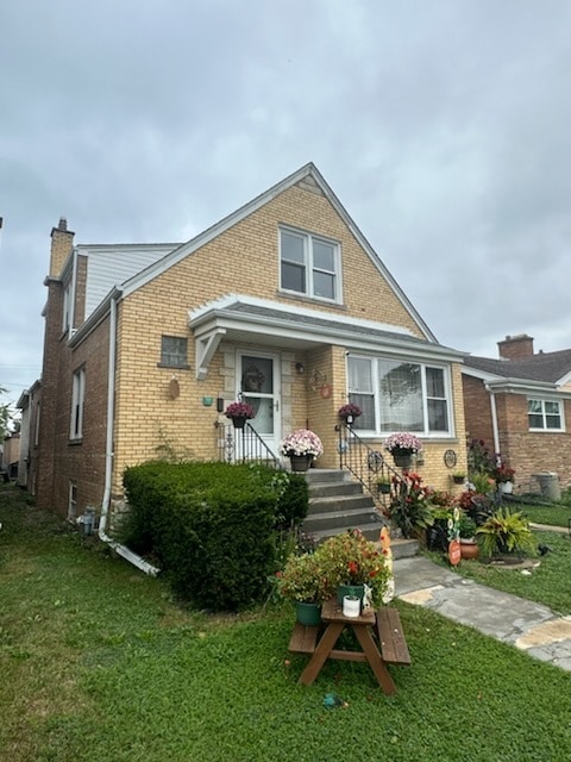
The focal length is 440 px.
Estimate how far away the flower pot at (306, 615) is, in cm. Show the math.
Edge pixels: (295, 611), (321, 611)
True size ≈ 20.9 cm
Size in the image = 321 − 295 = 26 px
Depth = focal length × true size ÷ size in the image = 440 × 20.9 ÷ 26 = 353.7 cm
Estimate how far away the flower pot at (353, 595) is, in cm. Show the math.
Edge pixels: (337, 593), (364, 593)
True size ≈ 20.2 cm
Size in the image = 364 − 337 = 27 px
Depth = focal length × true size ÷ size in the image = 440 × 20.2 ÷ 27 = 329.2 cm
